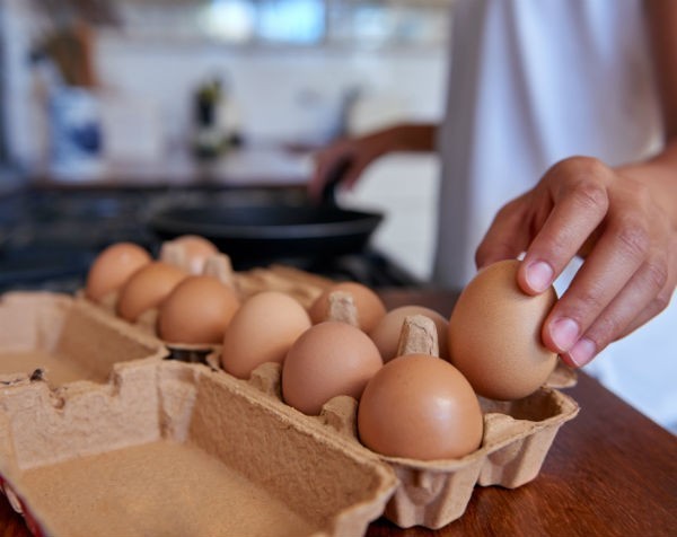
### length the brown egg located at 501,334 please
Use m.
roughly 0.056 meters

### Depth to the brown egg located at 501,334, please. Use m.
roughly 0.426 meters

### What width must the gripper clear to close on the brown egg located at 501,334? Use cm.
roughly 3.8 centimeters

